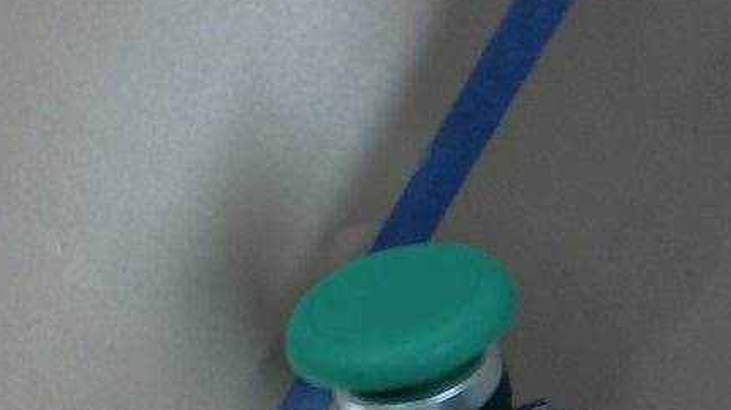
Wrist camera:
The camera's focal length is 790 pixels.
how big is the green-capped button lengthwise
A rough figure will do. Spell it out.
Four centimetres.
What's the depth of the green-capped button in this frame? A rough figure will do. Spell it out.
Thirteen centimetres.
